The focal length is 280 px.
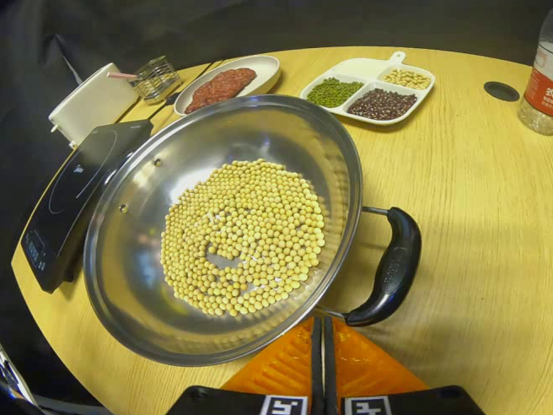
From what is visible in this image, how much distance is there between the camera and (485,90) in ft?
0.820

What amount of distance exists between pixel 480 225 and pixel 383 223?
0.277 ft

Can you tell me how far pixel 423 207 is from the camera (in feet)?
0.667

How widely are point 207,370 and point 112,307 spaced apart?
0.103m

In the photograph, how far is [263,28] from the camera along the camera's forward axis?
47.2 centimetres

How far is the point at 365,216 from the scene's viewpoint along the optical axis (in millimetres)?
219

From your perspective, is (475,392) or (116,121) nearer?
(475,392)

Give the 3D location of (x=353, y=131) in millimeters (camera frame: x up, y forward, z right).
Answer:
(98, 283, 84)

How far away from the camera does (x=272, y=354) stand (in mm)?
104

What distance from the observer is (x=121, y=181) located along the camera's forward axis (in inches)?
10.68

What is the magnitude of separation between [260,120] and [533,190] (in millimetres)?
280

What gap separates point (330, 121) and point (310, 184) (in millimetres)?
65

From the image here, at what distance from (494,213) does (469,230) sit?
0.032m

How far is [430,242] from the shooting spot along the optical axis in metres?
0.185

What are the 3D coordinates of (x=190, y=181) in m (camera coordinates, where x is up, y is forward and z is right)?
(0.032, 0.292, -0.097)

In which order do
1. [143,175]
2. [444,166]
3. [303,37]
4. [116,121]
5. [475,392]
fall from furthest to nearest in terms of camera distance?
[116,121]
[303,37]
[143,175]
[444,166]
[475,392]

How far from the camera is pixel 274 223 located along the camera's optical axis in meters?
0.231

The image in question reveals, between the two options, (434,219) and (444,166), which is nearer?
(434,219)

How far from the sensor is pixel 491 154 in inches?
7.95

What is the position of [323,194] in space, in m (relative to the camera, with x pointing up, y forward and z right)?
(0.012, 0.216, 0.038)

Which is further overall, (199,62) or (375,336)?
(199,62)

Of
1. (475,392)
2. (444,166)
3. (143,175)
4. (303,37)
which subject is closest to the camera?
(475,392)

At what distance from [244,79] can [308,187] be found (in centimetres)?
32.0
